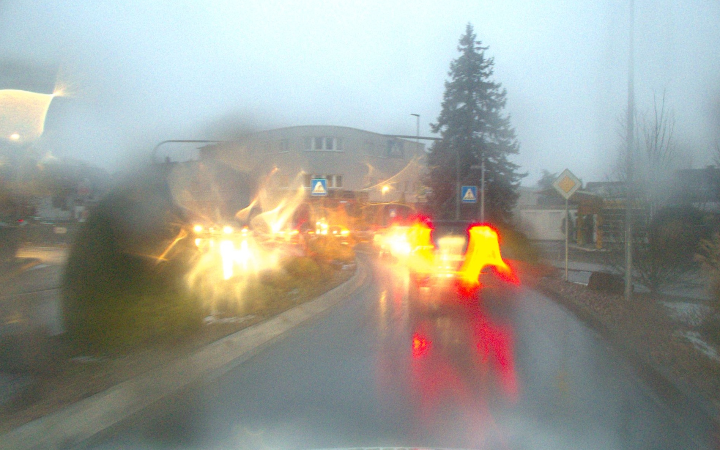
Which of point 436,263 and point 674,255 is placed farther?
point 674,255

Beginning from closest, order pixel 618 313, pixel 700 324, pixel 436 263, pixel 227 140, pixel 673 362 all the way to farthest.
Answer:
pixel 673 362 → pixel 700 324 → pixel 618 313 → pixel 436 263 → pixel 227 140

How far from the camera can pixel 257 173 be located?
6616 centimetres

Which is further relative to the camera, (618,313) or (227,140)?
(227,140)

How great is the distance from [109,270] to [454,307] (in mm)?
7518

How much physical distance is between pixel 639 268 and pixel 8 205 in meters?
44.1

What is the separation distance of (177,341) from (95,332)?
830 mm

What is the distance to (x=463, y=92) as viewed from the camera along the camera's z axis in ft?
138

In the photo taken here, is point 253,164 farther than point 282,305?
Yes

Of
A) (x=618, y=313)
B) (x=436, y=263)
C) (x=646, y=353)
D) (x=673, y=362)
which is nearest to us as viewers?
(x=673, y=362)

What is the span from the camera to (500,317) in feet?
40.4

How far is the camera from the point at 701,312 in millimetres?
9357

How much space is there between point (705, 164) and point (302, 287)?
1100 cm

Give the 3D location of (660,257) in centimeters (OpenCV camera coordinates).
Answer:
(767, 78, 1556)

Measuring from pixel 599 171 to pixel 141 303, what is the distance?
42.8 ft

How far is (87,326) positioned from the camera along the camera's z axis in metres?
6.46

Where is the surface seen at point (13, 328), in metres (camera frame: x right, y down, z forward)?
(-3.08, 0.88, 5.48)

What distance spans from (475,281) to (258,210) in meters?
56.1

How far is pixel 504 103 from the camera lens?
4209cm

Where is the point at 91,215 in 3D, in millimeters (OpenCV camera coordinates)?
(-2993, -102, 6844)

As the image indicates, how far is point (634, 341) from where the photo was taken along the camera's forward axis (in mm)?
7645

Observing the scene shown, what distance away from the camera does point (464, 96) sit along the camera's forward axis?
1656 inches

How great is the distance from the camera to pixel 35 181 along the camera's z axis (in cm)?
4595
